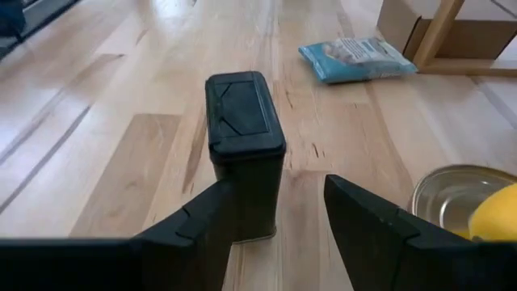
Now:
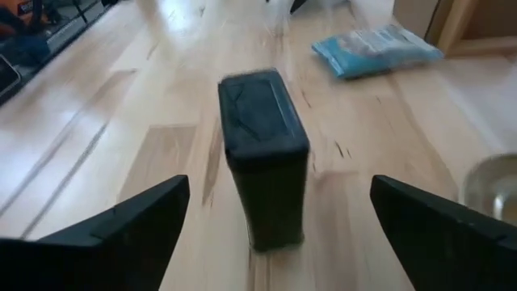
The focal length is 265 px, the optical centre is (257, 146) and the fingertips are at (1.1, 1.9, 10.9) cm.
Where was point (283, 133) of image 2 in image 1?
[263, 132]
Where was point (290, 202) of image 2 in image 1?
[265, 195]
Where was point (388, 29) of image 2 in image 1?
[371, 40]
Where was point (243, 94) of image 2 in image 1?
[228, 91]
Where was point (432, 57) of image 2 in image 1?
[407, 71]
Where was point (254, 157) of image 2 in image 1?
[234, 152]
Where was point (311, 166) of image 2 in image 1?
[287, 164]
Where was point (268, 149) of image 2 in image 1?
[248, 146]
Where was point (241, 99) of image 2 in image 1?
[226, 97]
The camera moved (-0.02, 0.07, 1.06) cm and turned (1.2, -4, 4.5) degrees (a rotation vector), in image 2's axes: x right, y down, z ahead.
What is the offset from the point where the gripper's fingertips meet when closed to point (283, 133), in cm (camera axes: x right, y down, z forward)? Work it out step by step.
In image 1: (263, 132)
Lens distortion: small
Without the rotation = (263, 132) rotated by (-1.2, 4, -4.5) degrees = (281, 136)
Disparity in y = 136 - 133 = 3 px, too small to triangulate
Depth: about 9.7 cm
Right of the camera = (x - centre x) * depth / focal length = (283 - 257) * 9.7 / 265 = 1.0 cm
Down from the camera = (y - centre y) * depth / focal length = (133 - 146) * 9.7 / 265 = -0.5 cm
From the fingertips = (right, down, depth) - fingertips = (1.0, -0.5, 9.7) - (1.1, 1.9, 10.9) = (-0.1, -2.4, -1.2) cm
Between the fingers? no
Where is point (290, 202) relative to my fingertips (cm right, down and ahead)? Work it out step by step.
In image 1: (265, 195)
Lens distortion: small
Without the rotation = (265, 195) rotated by (-1.2, 4, -4.5) degrees = (288, 200)
Disparity in x = 288 - 290 = -2 px, too small to triangulate
Depth: about 11.1 cm
Right of the camera = (x - centre x) * depth / focal length = (290 - 257) * 11.1 / 265 = 1.4 cm
Down from the camera = (y - centre y) * depth / focal length = (202 - 146) * 11.1 / 265 = 2.3 cm
From the fingertips = (right, down, depth) - fingertips = (1.4, 2.3, 11.1) - (1.1, 1.9, 10.9) = (0.3, 0.4, 0.2) cm
Between the fingers? yes
